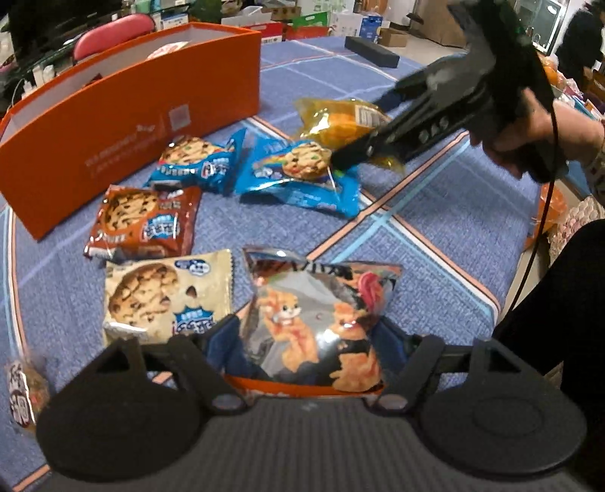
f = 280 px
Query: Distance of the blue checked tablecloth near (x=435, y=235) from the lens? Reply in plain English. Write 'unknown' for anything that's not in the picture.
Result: Somewhere near 0.219 m.
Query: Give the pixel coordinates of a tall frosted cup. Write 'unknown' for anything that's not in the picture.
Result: unknown
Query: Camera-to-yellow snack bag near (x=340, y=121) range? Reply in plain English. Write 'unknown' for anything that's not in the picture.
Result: Approximately 0.225 m.
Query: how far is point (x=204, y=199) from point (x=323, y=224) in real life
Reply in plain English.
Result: Estimated: 0.098 m.
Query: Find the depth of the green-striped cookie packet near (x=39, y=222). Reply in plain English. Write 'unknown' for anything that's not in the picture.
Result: unknown
